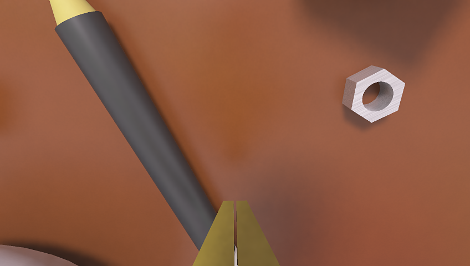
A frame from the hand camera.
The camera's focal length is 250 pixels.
### Left of the end effector or right of it, where's the marker? Reply in plain English.
Left for the marker.

### Left of the end effector or right of it, where's the nut? Reply in plain English.
Right for the nut.

### Left of the end effector or right of it, where's point 183,253? Reply in plain English.
Left for point 183,253.

### Left of the end effector or right of it, where's point 418,151? Reply in plain English.
Right for point 418,151.

### For alignment with point 213,163, what lateral step should the arm take in inches? Reply in plain English.
0.4 inches to the left, roughly.

